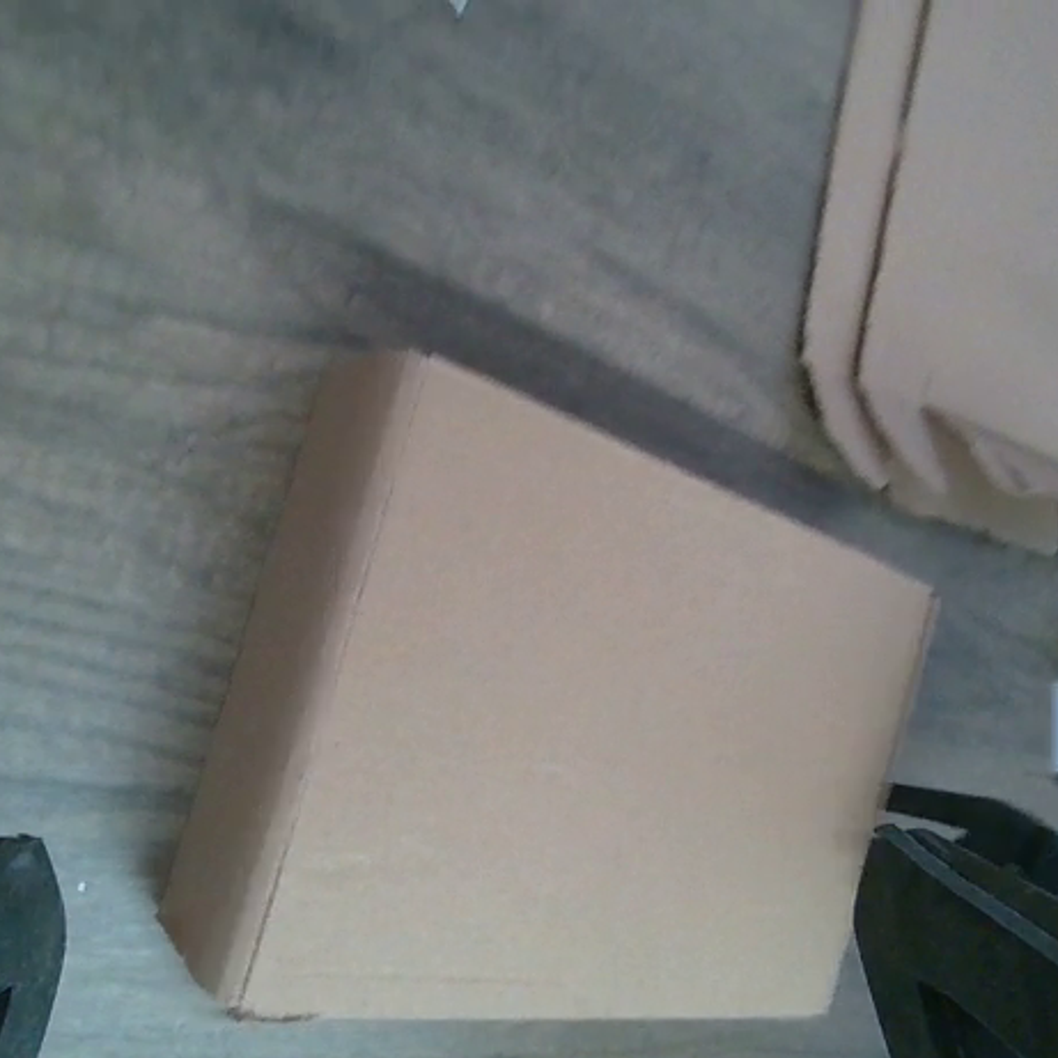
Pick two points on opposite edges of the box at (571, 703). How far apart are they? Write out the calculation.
Physical size ≈ 17.7 cm
Edges: (475, 1018), (646, 458)
Apparent size = sqrt((646 - 475)^2 + (1018 - 458)^2) = 586 px
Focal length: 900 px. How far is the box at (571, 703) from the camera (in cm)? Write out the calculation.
Depth = focal length * physical size / apparent size = 900 * 17.7 / 586 = 27.2 cm
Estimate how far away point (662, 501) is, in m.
0.29
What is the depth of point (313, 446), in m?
0.27
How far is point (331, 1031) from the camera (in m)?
0.32
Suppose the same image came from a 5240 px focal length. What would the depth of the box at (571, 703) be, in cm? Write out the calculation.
Depth = focal length * physical size / apparent size = 5240 * 17.7 / 586 = 158.3 cm
